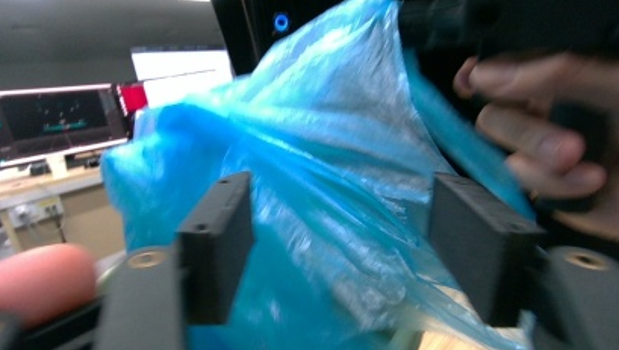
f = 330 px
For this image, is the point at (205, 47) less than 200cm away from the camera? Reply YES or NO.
NO
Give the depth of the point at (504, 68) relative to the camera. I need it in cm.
roughly 14.8cm
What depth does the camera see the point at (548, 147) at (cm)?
roughly 14.8cm
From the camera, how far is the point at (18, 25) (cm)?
roughly 467.1cm
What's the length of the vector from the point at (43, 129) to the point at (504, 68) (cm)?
roughly 206.6cm
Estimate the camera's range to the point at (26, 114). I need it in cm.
roughly 159.0cm
